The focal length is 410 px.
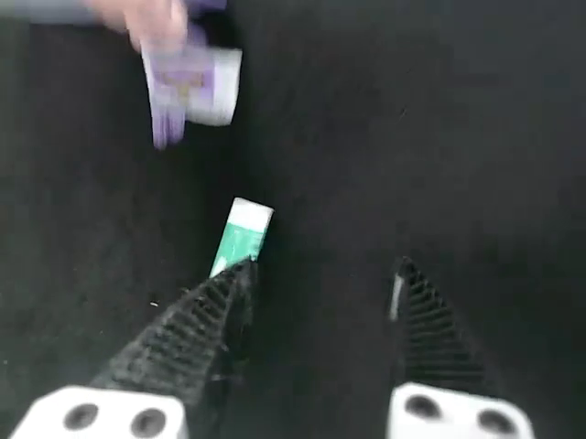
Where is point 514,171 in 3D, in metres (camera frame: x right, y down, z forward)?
(0.115, -0.022, 0.212)

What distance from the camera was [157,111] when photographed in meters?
0.217

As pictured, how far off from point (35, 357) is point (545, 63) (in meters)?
0.312

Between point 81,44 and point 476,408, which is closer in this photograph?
point 476,408

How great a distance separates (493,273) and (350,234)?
0.075m

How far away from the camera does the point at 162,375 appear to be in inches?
3.60

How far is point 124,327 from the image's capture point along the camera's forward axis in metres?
0.226

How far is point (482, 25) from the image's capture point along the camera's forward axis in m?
0.215

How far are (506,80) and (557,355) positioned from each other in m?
0.141

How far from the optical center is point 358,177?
8.61 inches

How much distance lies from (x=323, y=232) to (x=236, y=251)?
0.160ft

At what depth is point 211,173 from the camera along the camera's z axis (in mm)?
224

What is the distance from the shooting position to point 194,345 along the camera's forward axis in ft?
0.330

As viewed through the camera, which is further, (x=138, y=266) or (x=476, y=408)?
(x=138, y=266)

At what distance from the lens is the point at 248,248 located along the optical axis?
19.9 cm

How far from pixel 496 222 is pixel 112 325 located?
0.210 meters

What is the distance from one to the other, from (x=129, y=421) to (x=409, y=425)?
0.161 ft

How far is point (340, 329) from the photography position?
218 mm

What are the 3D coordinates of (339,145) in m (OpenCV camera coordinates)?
(0.027, -0.037, 0.220)

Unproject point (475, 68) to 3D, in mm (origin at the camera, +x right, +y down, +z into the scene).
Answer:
(97, -76, 215)

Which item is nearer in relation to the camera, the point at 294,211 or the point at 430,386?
the point at 430,386
